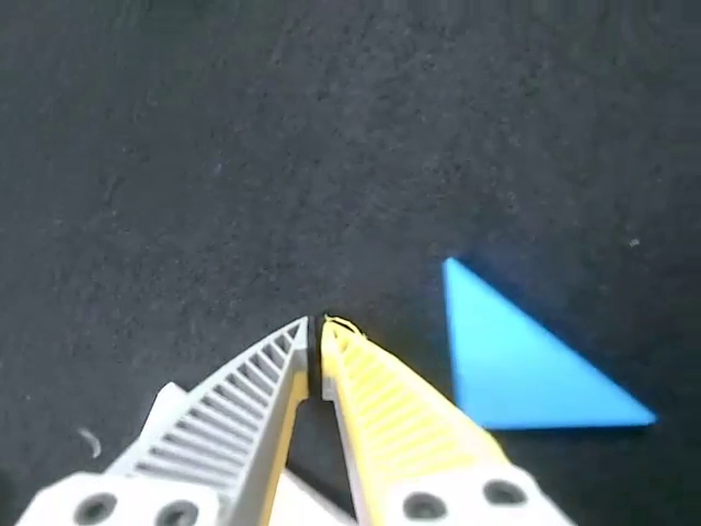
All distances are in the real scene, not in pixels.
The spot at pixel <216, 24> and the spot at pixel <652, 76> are 0.13 m apart.
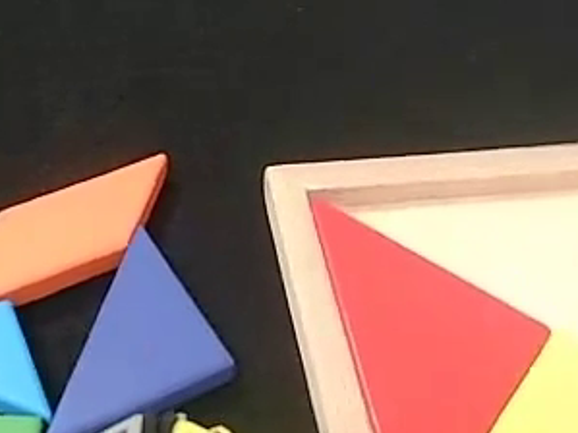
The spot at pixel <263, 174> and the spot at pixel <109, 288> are 0.05 m apart.
